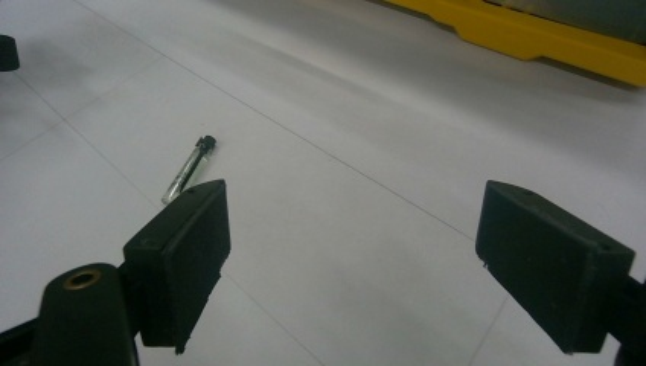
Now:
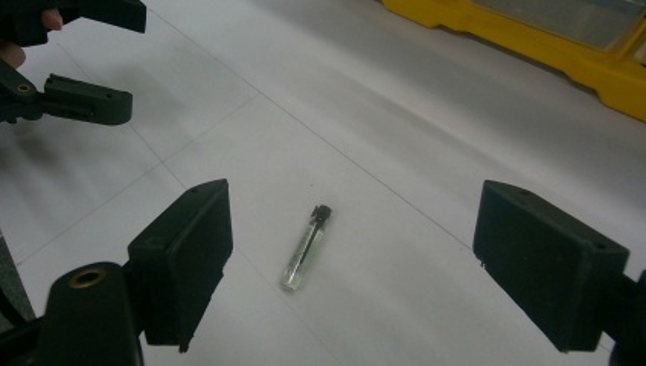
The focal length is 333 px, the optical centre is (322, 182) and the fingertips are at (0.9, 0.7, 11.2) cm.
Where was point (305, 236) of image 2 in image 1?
[187, 161]
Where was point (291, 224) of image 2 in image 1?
[179, 156]
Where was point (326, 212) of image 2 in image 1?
[210, 142]
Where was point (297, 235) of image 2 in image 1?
[182, 162]
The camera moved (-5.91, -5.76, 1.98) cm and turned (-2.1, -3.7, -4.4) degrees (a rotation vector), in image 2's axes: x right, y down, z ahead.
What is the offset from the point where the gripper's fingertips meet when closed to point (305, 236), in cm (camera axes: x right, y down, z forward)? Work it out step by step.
Same point in image 1: (187, 161)
Lens distortion: small
Without the rotation = (187, 161) rotated by (2.1, 3.7, 4.4) degrees = (213, 140)
Shift in y = 140 − 236 = -96 px
Pixels from centre = 140 − 182 = -42 px
Depth = (focal length × move down − pixels from centre × move ahead) ÷ shift = (333 × (-5.76) − (-42) × 1.98) ÷ (-96) = (-1918.08 − (-83.16)) ÷ (-96) = -1834.92 ÷ (-96) = 19.1 cm
Right of the camera = (x − centre x) × depth ÷ focal length = (305 − 322) × 19.1 ÷ 333 = -1.0 cm
Down from the camera = (y − centre y) × depth ÷ focal length = (236 − 182) × 19.1 ÷ 333 = 3.1 cm
From the fingertips = (right, down, depth) − fingertips = (-1.0, 3.1, 19.1) − (0.9, 0.7, 11.2) = (-1.9, 2.4, 7.9) cm
Is that point where the fingertips would close? no
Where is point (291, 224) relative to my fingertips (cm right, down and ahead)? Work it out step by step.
Same point in image 1: (179, 156)
Lens distortion: small
Without the rotation = (179, 156) rotated by (2.1, 3.7, 4.4) degrees = (206, 135)
Shift in y = 135 − 224 = -89 px
Pixels from centre = 135 − 182 = -47 px
Depth = (focal length × move down − pixels from centre × move ahead) ÷ shift = (333 × (-5.76) − (-47) × 1.98) ÷ (-89) = (-1918.08 − (-93.06)) ÷ (-89) = -1825.02 ÷ (-89) = 20.5 cm
Right of the camera = (x − centre x) × depth ÷ focal length = (291 − 322) × 20.5 ÷ 333 = -1.9 cm
Down from the camera = (y − centre y) × depth ÷ focal length = (224 − 182) × 20.5 ÷ 333 = 2.6 cm
From the fingertips = (right, down, depth) − fingertips = (-1.9, 2.6, 20.5) − (0.9, 0.7, 11.2) = (-2.8, 1.9, 9.3) cm
Is that point where the fingertips would close? no
